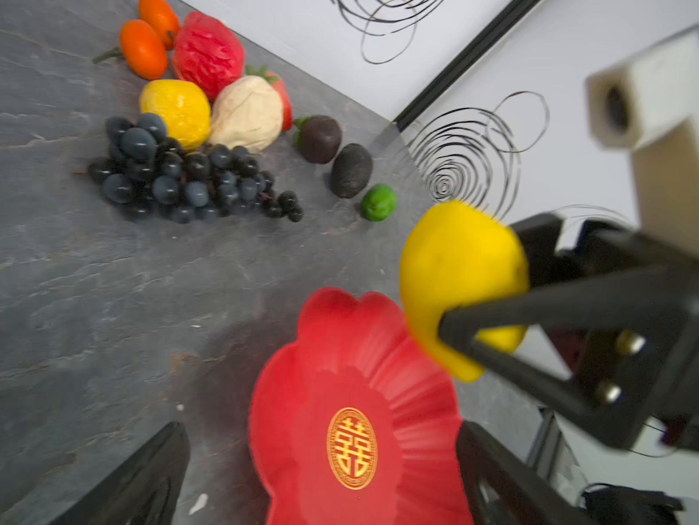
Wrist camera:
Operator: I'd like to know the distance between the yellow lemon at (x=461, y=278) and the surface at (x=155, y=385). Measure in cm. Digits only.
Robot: 19.4
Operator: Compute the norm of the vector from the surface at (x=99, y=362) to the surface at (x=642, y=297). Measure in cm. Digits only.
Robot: 26.2
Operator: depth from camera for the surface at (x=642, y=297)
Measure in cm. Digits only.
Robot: 11.2
